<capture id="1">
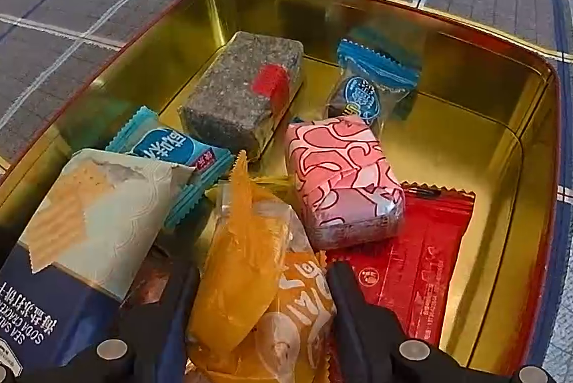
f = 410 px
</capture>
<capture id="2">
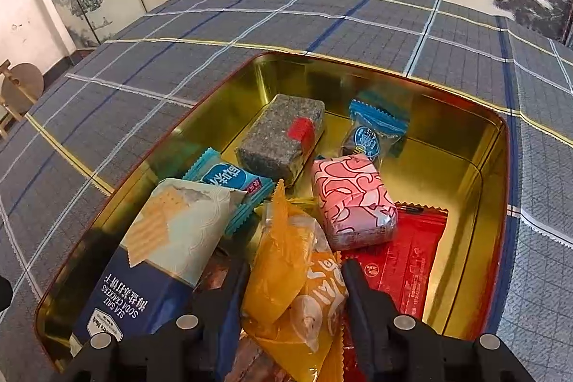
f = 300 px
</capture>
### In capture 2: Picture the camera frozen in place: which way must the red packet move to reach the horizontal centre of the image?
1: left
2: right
1

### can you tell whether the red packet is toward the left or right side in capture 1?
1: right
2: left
1

